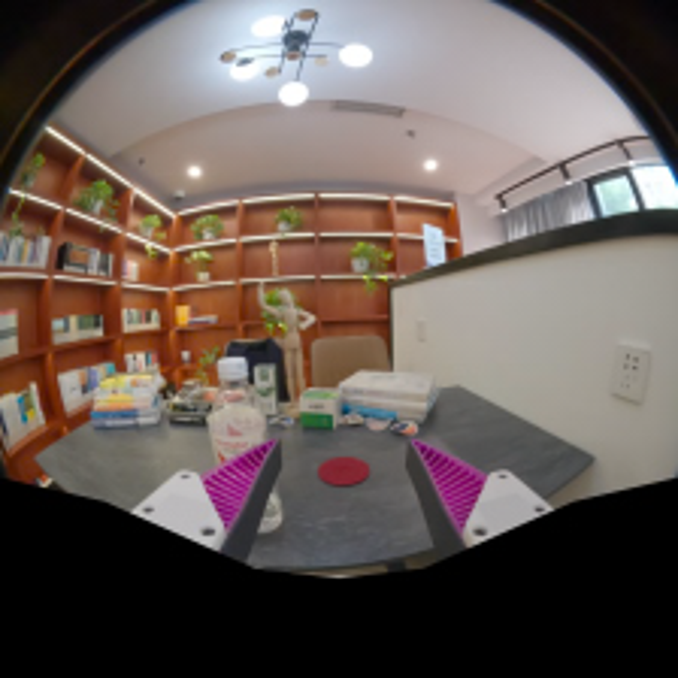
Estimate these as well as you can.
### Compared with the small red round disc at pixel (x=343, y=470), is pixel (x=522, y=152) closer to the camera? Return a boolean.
False

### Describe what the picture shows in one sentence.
A wide-angle view from a gripper over a dark grey table holding a clear bottle, a red disc, stacks of books, a small green and white box and a wooden figure, with wooden shelves of books and plants behind.

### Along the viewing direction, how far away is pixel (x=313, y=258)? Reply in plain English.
Pixel (x=313, y=258) sits about 261.5 cm away.

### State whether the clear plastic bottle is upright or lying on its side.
Upright

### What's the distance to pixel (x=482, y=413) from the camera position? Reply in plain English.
The depth is 58.8 cm.

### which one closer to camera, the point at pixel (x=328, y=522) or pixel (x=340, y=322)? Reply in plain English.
Should be the point at pixel (x=328, y=522).

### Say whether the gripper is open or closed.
Open

